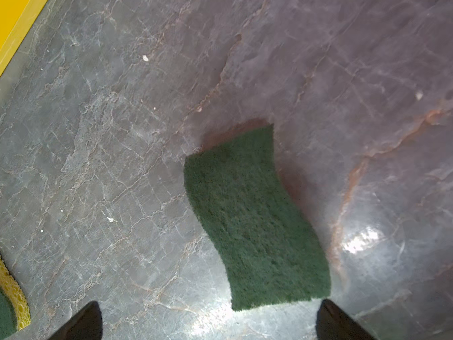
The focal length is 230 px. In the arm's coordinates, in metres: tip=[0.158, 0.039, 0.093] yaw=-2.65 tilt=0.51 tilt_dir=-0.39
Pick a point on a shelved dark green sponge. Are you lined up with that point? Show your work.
Shelved dark green sponge: at (262, 236)
Going straight down, the gripper lands at: (238, 259)
Error right in the image ~ 0.016 m
Error up in the image ~ 0.017 m
Image right, in the arm's axes = (cos(yaw), sin(yaw)) = (cos(-2.65), sin(-2.65)) = (-0.882, -0.472)
Image up, in the arm's axes = (-sin(yaw), cos(yaw)) = (0.472, -0.882)
Move = error right * image right + error up * image up = 0.016 * (-0.882, -0.472) + 0.017 * (0.472, -0.882) = (-0.006, -0.023) m
New position = tip + move = (0.158, 0.039) + (-0.006, -0.023) = (0.152, 0.016) m
Distance to move = sqrt((-0.006)**2 + (-0.023)**2) = 0.024 m
Lined up (within 0.02 m)? 0.024 >= 0.02, so no
